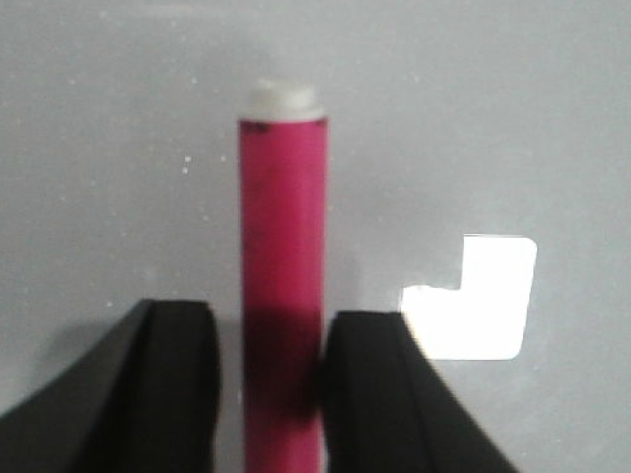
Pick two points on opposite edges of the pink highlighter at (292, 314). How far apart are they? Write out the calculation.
Real size ≈ 1.3 cm
Edges: (243, 314), (321, 314)
Size in pixels = 321 − 243 = 78 px
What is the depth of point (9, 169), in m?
0.12
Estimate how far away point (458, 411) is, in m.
0.09
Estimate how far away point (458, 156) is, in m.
0.12
